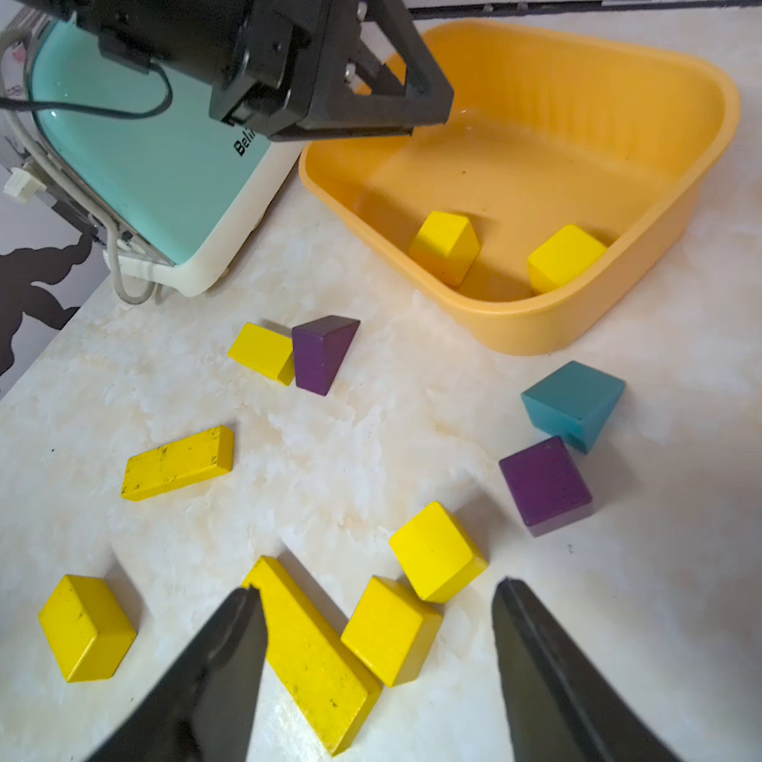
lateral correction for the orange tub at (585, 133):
right
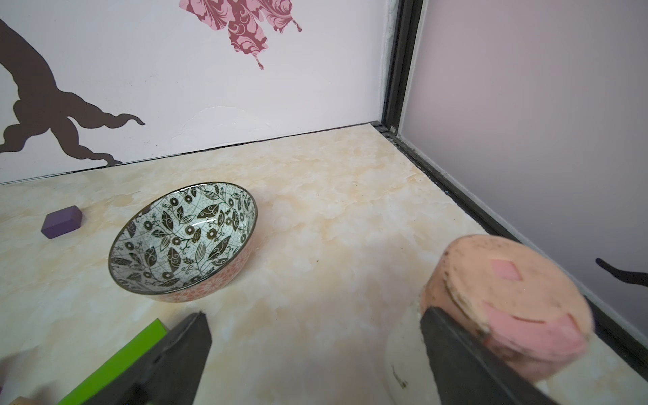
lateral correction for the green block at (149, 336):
left
